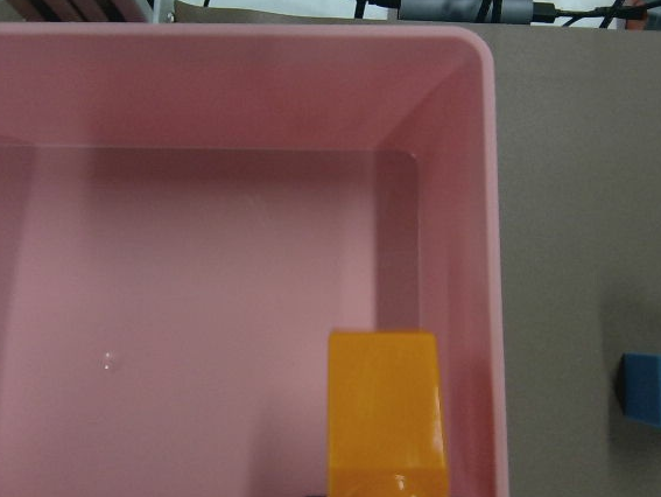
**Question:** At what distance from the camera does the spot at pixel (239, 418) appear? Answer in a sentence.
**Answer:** From where the picture was taken, the spot at pixel (239, 418) is about 263mm away.

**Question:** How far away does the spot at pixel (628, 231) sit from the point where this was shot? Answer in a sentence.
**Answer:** As far as I can tell, the spot at pixel (628, 231) is 278mm from the camera.

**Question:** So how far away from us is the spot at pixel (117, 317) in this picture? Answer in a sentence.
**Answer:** As far as I can tell, the spot at pixel (117, 317) is 272mm from the camera.

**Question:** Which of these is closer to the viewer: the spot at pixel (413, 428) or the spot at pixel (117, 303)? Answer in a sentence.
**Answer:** Comparing how far the spot at pixel (413, 428) and the spot at pixel (117, 303) are from the camera, the nearer is the spot at pixel (413, 428).

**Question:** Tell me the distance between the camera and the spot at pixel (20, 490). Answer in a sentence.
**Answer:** The distance between the lens and the spot at pixel (20, 490) is 259mm.

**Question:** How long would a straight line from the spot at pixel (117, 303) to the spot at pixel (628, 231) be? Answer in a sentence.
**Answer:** As the crow flies, the spot at pixel (117, 303) to the spot at pixel (628, 231) is 265mm.

